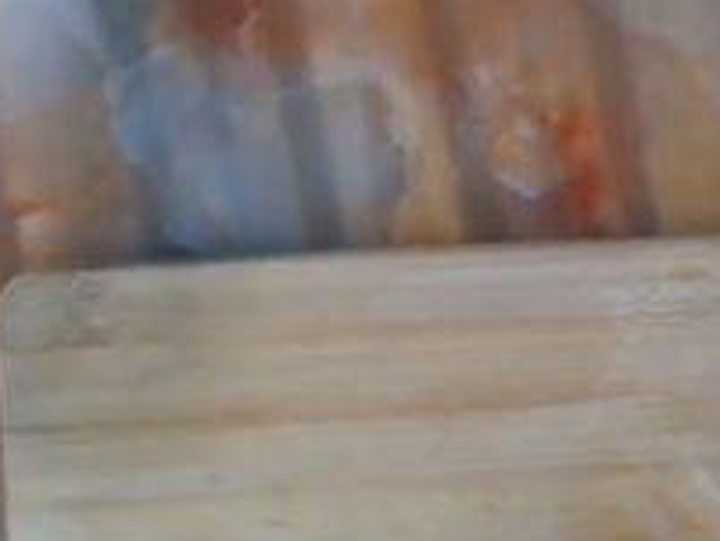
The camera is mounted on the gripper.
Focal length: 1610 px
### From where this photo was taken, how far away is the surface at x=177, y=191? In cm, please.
approximately 43 cm

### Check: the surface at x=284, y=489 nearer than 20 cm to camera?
no

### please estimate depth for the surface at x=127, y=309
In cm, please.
approximately 42 cm

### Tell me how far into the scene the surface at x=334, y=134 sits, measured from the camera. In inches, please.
approximately 17 in

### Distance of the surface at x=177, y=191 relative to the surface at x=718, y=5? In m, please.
approximately 0.15 m

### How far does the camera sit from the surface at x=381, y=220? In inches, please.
approximately 17 in

